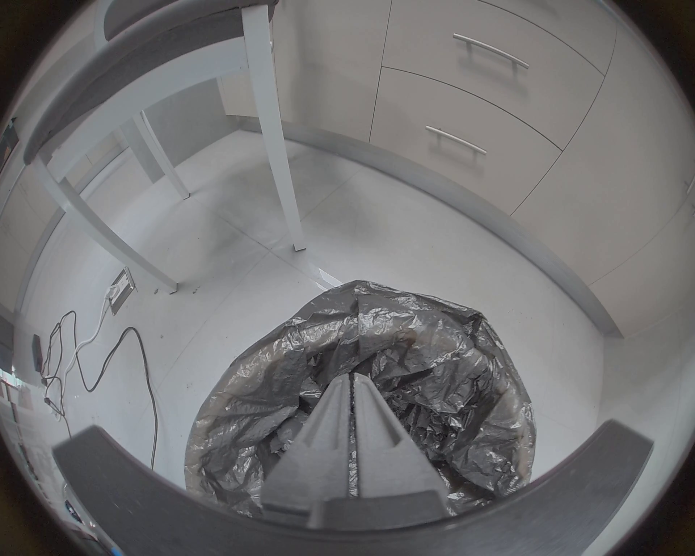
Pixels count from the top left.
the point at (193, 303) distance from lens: 35 centimetres.
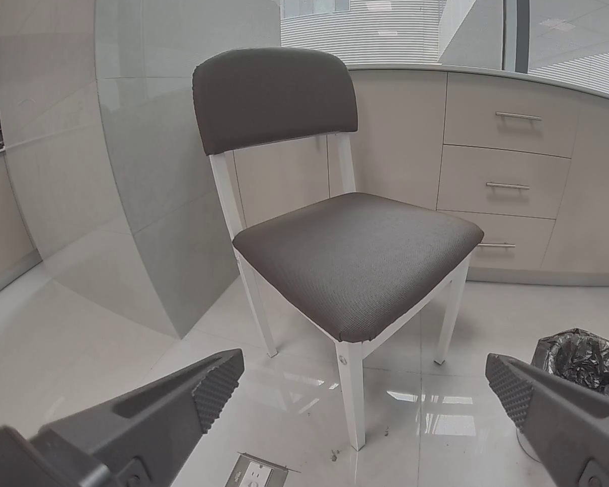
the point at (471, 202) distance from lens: 74 centimetres.
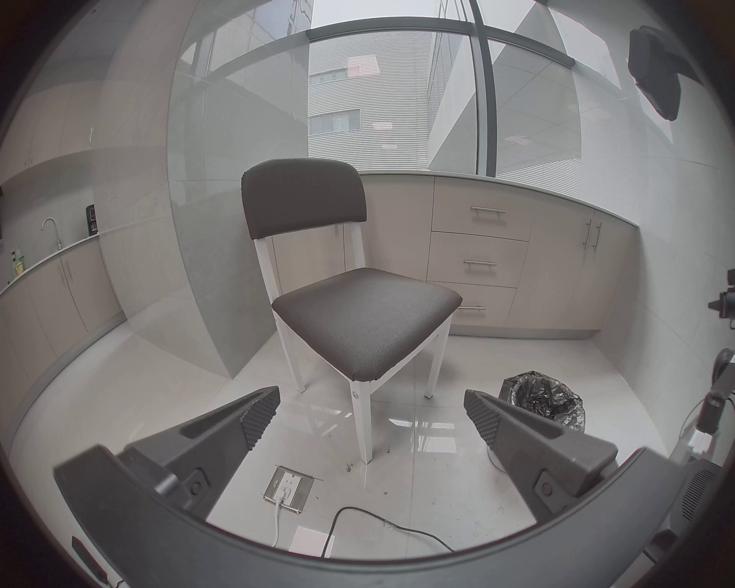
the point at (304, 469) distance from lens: 45 centimetres.
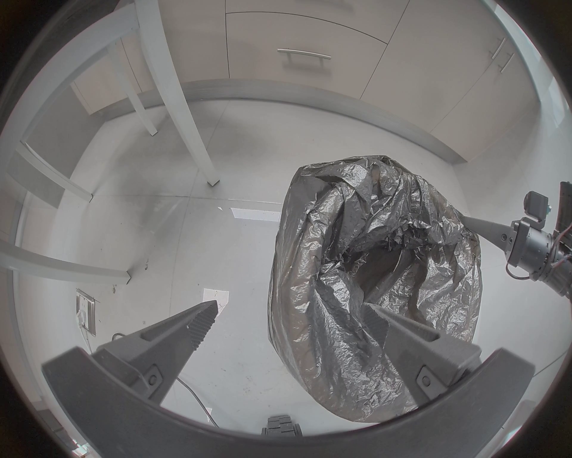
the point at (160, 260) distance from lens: 29 centimetres.
